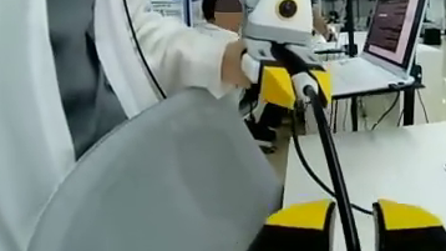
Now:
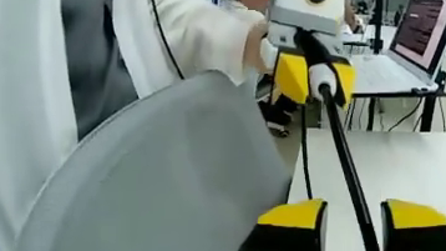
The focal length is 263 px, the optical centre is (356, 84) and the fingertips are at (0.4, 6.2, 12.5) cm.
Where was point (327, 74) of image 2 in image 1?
[308, 79]
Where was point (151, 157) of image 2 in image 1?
[146, 172]
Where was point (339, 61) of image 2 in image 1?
[315, 68]
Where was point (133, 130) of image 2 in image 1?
[127, 146]
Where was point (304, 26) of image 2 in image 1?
[278, 40]
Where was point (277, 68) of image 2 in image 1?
[261, 79]
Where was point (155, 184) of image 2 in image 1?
[151, 198]
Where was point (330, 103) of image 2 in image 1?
[315, 101]
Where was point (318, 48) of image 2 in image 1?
[294, 58]
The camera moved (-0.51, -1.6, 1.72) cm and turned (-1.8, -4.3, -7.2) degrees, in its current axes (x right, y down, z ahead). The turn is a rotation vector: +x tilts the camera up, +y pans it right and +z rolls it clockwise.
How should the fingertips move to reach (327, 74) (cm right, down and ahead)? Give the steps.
Same point in image 1: (308, 79)
Lens distortion: small
With the camera's turn undone = (308, 79) rotated by (1.8, 4.3, 7.2) degrees = (330, 66)
Shift in y = 66 - 74 = -8 px, too small to triangulate
Depth by eye ~ 21.4 cm
Right of the camera = (x - centre x) * depth / focal length = (327 - 356) * 21.4 / 263 = -2.4 cm
Down from the camera = (y - centre y) * depth / focal length = (74 - 84) * 21.4 / 263 = -0.8 cm
Offset = (right, down, depth) - fingertips = (-2.4, -0.8, 21.4) - (0.4, 6.2, 12.5) = (-2.8, -7.0, 8.9) cm
Between the fingers? no
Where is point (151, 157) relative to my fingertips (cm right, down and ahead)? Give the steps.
Same point in image 1: (146, 172)
Lens distortion: too large to triangulate
Depth by eye ~ 20.6 cm
Right of the camera ~ -21.6 cm
Down from the camera ~ 7.7 cm
Offset = (right, down, depth) - fingertips = (-21.6, 7.7, 20.6) - (0.4, 6.2, 12.5) = (-22.0, 1.5, 8.1) cm
Between the fingers? no
